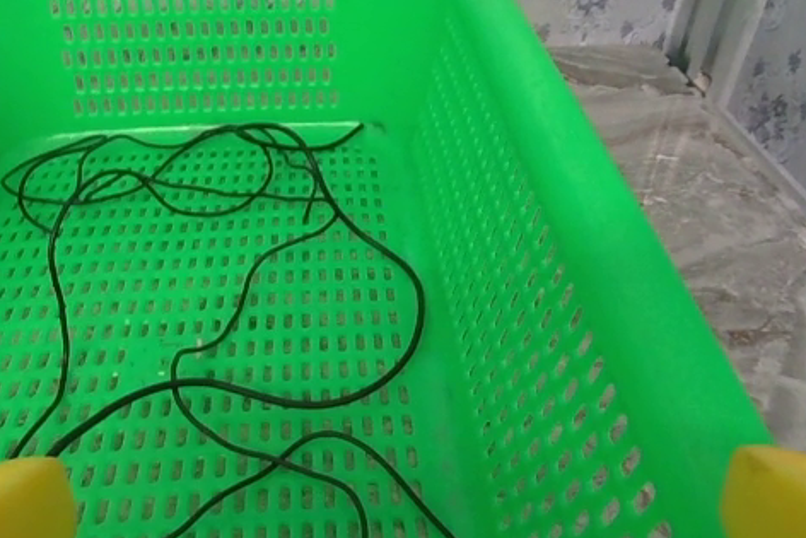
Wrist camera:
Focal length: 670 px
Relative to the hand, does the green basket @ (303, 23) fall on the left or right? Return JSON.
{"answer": "left"}
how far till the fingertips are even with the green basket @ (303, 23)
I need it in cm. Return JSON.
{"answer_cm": 24.8}
